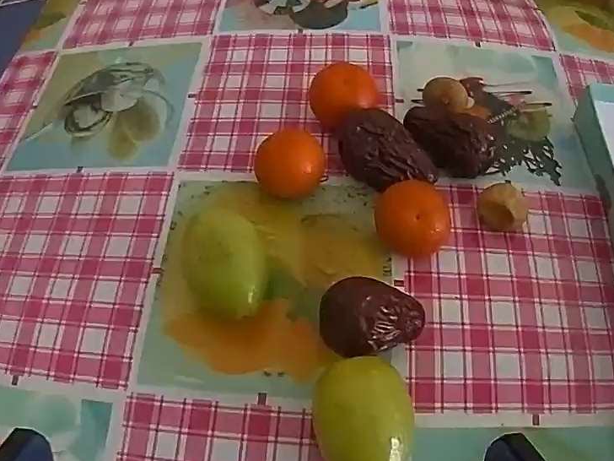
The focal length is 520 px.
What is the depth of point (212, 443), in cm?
21.3
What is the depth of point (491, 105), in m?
0.288
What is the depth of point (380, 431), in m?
0.177
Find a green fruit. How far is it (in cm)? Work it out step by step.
Position in the image: (360, 404)
Edges: (313, 428), (413, 415)
Apparent size = √((413 − 313)² + (428 − 415)²) = 101 px
True size ≈ 3.8 cm
Distance = focal length × true size / apparent size = 520 × 3.8 / 101 = 19.6 cm
